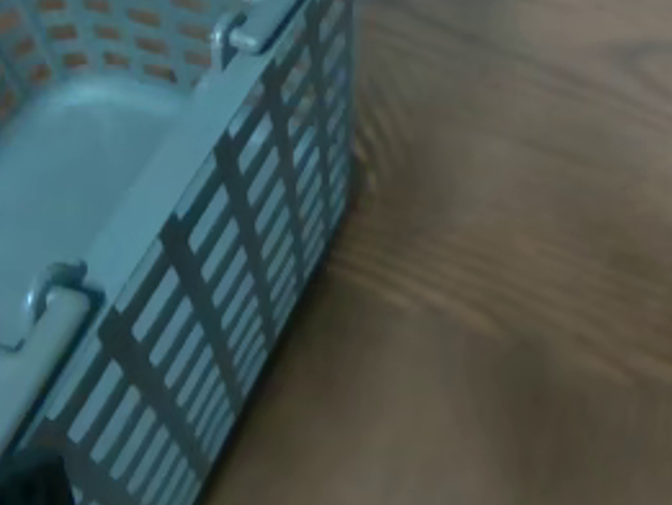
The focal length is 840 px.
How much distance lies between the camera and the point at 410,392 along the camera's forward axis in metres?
0.49

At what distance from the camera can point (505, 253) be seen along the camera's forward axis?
527 mm

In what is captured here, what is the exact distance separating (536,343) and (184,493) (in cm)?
21.3

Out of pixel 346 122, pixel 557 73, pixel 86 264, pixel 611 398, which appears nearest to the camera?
pixel 86 264

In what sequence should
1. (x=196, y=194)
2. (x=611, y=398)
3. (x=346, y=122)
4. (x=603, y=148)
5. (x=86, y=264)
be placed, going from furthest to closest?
(x=603, y=148), (x=611, y=398), (x=346, y=122), (x=196, y=194), (x=86, y=264)

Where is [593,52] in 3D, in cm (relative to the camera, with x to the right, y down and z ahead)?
(19.4, -15.0, 60.2)

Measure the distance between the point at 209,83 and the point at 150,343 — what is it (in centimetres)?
9.6

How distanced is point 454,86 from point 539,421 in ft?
0.83

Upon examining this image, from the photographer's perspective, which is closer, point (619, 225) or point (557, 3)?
point (619, 225)

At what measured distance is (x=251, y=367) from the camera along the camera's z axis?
448 millimetres

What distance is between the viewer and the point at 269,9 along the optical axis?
0.860ft

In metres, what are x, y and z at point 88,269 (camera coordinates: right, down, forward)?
(-0.062, 0.004, 0.228)

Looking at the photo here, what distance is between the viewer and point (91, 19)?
541 millimetres

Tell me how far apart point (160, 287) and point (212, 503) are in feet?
0.73

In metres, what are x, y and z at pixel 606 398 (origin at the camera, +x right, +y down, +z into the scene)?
(0.157, 0.085, 0.474)

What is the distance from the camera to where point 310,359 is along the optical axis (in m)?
0.51

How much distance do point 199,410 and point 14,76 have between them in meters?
0.29

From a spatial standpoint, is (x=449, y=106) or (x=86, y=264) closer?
(x=86, y=264)

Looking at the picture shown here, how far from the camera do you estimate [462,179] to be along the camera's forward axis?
1.834ft

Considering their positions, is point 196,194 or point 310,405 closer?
point 196,194

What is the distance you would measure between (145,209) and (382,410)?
0.28 meters

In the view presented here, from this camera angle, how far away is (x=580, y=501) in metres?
0.45

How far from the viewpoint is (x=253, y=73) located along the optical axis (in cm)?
26.0
